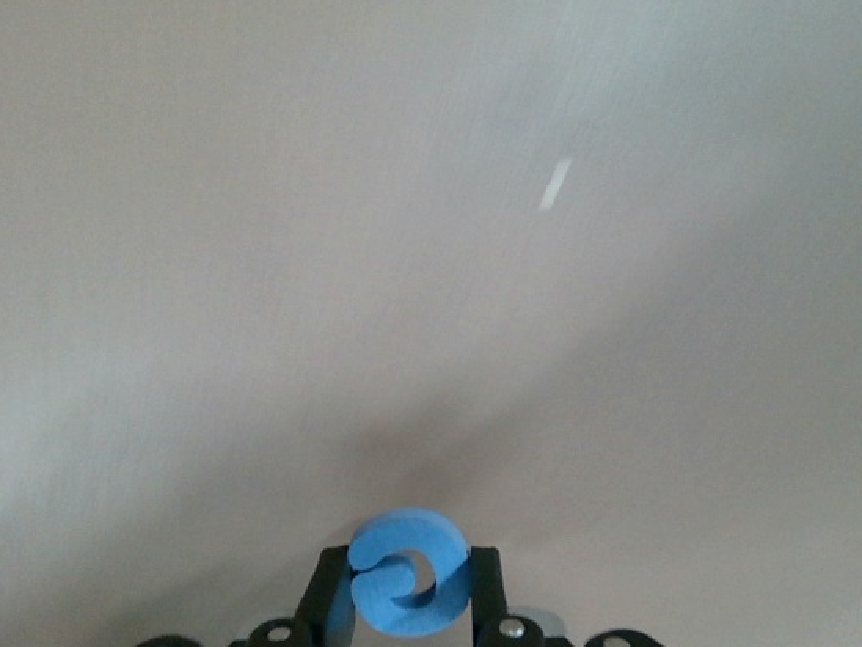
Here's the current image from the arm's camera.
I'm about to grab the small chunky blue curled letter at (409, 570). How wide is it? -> ~1.1 inches
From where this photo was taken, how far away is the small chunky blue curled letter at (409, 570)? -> ~5.8 inches
